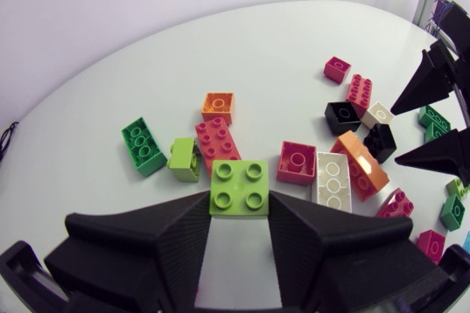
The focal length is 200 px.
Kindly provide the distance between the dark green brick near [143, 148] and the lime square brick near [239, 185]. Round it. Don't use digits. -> Five inches.
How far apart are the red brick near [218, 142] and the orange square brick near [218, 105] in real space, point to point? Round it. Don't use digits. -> Two inches.
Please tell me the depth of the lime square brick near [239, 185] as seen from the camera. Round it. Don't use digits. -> Four inches.
